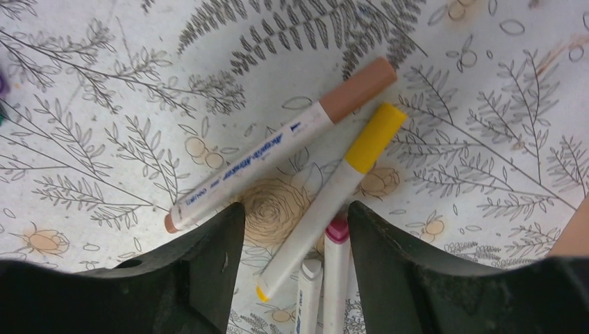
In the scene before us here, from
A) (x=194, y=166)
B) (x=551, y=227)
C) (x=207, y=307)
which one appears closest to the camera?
(x=207, y=307)

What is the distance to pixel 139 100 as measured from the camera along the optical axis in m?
0.125

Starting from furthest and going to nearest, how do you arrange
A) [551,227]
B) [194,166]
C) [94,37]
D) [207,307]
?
1. [551,227]
2. [194,166]
3. [94,37]
4. [207,307]

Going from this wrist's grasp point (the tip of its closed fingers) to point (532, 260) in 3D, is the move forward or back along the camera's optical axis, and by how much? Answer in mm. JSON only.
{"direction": "forward", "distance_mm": 25}

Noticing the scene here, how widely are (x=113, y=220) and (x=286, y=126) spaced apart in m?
0.101

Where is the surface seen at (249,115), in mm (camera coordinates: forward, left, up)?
(130, 21, 24)

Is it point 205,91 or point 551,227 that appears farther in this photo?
point 551,227

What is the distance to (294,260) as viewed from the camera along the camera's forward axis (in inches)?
6.18

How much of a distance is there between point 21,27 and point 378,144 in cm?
14.5

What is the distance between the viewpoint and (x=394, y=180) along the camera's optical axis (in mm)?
147

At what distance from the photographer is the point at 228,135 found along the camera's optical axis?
133mm

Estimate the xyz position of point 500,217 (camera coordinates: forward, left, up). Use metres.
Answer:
(0.160, -0.109, -0.025)

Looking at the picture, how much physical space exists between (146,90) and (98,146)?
0.036 metres

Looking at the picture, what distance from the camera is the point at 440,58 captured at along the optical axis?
0.401ft

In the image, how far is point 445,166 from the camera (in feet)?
0.475

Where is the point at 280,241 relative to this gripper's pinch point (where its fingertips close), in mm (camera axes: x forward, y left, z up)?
(12, 8, -20)

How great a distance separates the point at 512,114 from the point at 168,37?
0.150m

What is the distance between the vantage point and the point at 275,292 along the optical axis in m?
0.167

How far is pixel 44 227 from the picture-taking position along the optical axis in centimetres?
15.1

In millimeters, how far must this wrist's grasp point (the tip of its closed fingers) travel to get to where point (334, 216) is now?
20

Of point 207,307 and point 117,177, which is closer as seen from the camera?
point 207,307

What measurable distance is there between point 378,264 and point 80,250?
0.156 m

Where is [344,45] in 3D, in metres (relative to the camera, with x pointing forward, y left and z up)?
(0.119, -0.019, 0.049)

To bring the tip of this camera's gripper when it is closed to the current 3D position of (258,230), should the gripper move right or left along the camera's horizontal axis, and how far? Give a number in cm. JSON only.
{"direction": "left", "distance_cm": 2.0}

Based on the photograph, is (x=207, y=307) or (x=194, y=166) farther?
(x=194, y=166)

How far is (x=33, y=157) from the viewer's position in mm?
134

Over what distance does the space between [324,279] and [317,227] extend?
0.131 feet
